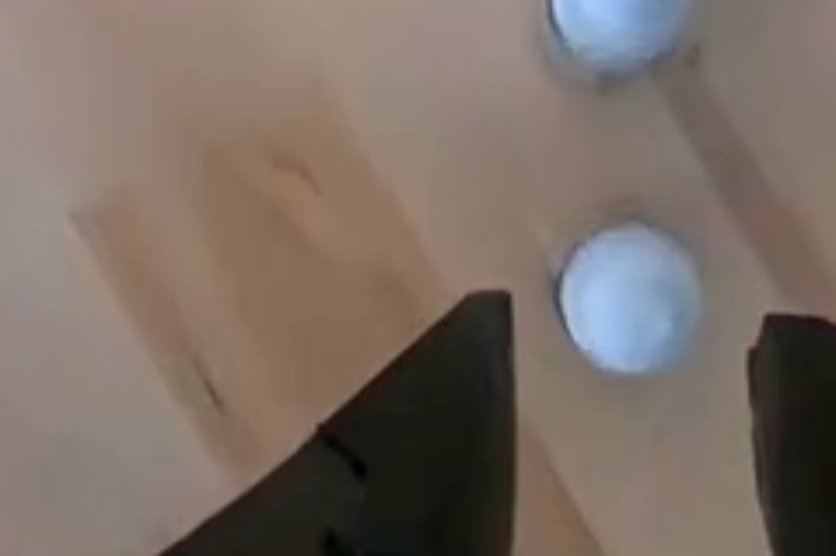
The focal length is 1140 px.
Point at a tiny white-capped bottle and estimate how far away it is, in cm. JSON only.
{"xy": [631, 295], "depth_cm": 13.4}
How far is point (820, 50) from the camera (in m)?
0.178
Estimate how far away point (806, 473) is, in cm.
8.8
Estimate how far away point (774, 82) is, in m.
0.177
